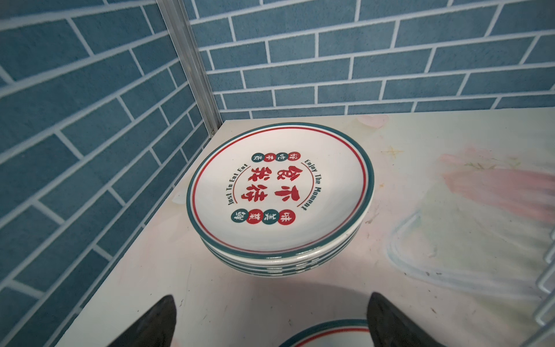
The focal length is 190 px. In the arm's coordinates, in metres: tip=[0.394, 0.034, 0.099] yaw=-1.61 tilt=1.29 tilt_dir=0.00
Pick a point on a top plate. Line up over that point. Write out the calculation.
Top plate: pixel (282, 187)
Going straight down, the gripper lands: below the picture
Gap right in the picture: about 0.009 m
Gap up in the picture: about 0.143 m
Picture right, in the arm's axes = (cos(yaw), sin(yaw)) = (cos(-1.61), sin(-1.61)) = (-0.039, -0.999)
Picture up, in the arm's axes = (-sin(yaw), cos(yaw)) = (0.999, -0.039)
Move = gap right * picture right + gap up * picture up = 0.009 * (-0.039, -0.999) + 0.143 * (0.999, -0.039) = (0.143, -0.015) m
New position = tip + move = (0.394, 0.034) + (0.143, -0.015) = (0.537, 0.019) m
Distance to move = sqrt(0.143^2 + (-0.015)^2) = 0.144 m
Lined up to begin with (within 0.02 m)? 0.144 >= 0.02, so no
